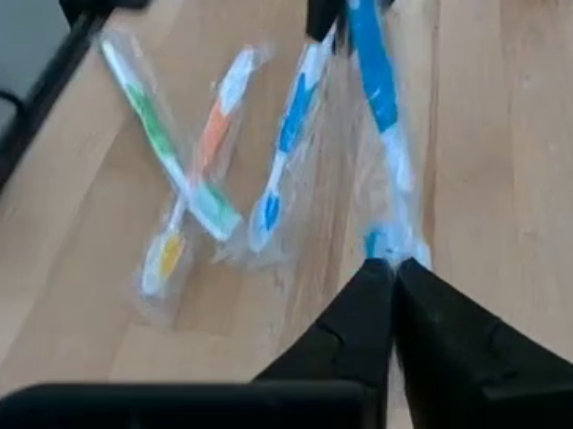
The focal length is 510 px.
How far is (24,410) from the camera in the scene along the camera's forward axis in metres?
0.037

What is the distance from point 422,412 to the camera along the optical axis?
0.265 ft

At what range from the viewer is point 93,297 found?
255 mm

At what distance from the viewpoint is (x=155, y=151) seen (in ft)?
0.957

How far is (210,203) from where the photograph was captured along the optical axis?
0.256m

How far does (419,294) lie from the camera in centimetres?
8.4

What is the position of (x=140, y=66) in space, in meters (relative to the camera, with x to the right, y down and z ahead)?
(-0.094, -0.097, 0.338)

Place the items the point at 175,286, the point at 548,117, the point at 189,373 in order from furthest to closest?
the point at 548,117 → the point at 175,286 → the point at 189,373

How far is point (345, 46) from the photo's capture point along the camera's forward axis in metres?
0.164

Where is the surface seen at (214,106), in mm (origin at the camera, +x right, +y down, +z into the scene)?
(-43, -66, 312)

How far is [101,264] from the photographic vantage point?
0.264 metres

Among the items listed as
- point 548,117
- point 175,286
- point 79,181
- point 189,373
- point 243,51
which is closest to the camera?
point 189,373

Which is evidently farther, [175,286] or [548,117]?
[548,117]

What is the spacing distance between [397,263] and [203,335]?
0.534 ft

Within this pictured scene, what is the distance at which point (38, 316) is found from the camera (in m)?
0.250

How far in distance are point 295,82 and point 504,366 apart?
0.289 m

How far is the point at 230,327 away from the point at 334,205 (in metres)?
0.086

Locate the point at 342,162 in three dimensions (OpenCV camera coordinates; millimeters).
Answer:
(33, -31, 296)

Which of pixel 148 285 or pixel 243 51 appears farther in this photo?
pixel 243 51

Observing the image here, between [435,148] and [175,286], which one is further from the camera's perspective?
[435,148]

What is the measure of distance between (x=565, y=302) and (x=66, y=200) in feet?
0.876

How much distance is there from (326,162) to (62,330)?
159 millimetres

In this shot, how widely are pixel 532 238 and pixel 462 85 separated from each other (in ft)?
0.387
